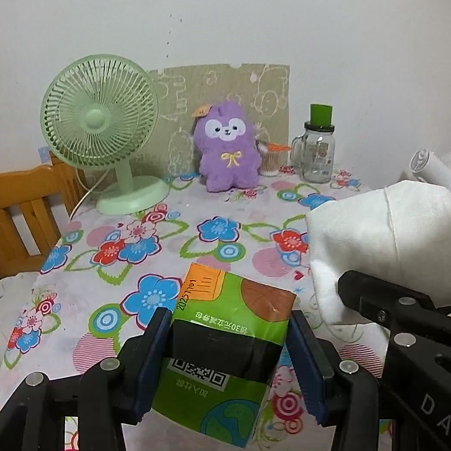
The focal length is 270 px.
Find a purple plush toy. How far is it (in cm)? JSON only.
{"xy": [225, 139], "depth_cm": 54.2}
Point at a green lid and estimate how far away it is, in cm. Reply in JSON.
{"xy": [321, 114], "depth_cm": 51.3}
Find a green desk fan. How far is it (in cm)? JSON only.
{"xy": [98, 114], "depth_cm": 35.5}
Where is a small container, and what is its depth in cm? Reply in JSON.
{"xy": [314, 149], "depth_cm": 55.7}
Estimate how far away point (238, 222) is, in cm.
46.8
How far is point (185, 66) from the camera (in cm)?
52.3
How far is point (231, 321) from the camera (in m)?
0.106
